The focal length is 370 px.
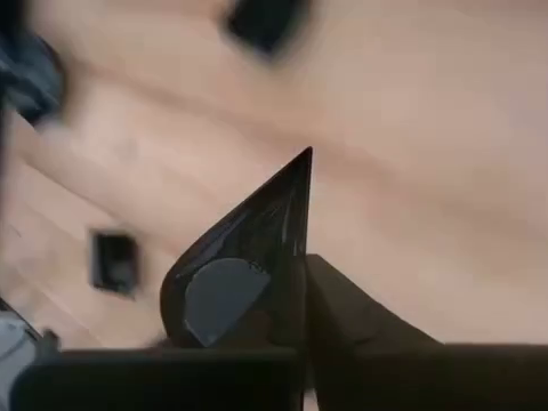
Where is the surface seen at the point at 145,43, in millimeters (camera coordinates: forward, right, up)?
(342, -119, 150)

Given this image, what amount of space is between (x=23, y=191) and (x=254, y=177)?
339mm

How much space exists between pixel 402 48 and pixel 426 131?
5.6 cm

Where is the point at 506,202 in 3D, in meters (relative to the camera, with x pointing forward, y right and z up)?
(0.215, 0.135, 0.002)

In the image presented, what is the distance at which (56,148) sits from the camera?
41.7cm

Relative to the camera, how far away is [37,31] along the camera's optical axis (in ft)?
1.382

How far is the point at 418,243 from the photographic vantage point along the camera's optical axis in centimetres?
24.0

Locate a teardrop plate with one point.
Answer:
(238, 263)

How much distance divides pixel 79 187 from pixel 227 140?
20.3 cm

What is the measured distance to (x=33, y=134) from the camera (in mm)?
438

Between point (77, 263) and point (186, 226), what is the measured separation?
0.171 m

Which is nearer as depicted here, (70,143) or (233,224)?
(233,224)

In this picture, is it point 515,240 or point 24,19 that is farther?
point 24,19

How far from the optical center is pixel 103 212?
385mm

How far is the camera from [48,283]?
1.451 ft

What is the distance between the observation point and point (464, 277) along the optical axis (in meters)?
0.228

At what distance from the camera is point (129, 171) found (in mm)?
363

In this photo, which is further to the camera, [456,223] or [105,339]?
[105,339]
